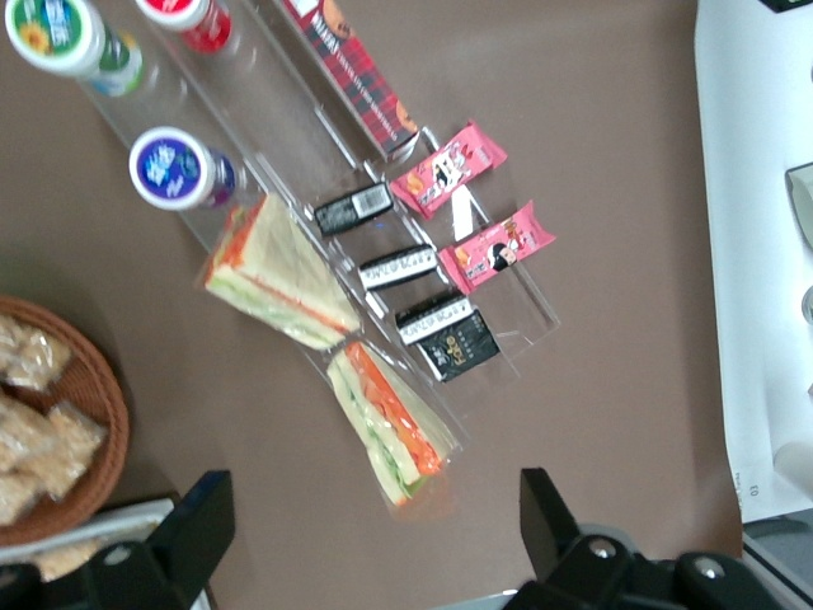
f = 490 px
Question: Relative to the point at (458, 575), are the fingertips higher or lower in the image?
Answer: higher

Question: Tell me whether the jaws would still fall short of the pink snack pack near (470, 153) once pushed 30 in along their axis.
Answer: no

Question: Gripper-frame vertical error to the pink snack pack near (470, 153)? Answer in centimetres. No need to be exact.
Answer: up: 17 cm

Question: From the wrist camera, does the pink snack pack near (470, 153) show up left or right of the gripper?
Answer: right

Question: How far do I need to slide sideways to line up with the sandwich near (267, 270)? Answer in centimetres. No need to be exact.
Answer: left: 9 cm

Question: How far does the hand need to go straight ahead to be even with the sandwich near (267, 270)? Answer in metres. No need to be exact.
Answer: 0.20 m

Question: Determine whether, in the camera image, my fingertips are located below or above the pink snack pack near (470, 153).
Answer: below

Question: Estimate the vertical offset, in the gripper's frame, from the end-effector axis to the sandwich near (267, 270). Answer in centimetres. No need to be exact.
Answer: up: 5 cm

